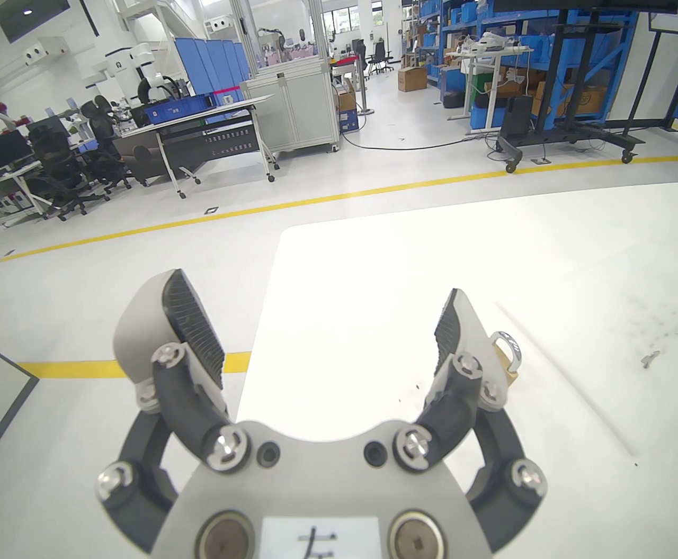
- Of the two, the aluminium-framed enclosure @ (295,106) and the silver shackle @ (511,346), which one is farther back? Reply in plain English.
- Of the pair the aluminium-framed enclosure @ (295,106) and the silver shackle @ (511,346), the one farther out is the aluminium-framed enclosure.
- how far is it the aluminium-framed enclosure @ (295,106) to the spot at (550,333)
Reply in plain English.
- The spot at (550,333) lies at a distance from the aluminium-framed enclosure @ (295,106) of about 122.9 inches.
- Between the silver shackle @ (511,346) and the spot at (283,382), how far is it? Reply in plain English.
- The Euclidean distance from the spot at (283,382) to the silver shackle @ (511,346) measures 9.6 inches.
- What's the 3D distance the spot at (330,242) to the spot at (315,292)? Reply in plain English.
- The spot at (315,292) lies at a distance from the spot at (330,242) of about 4.9 inches.
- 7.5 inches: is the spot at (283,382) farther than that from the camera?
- Yep
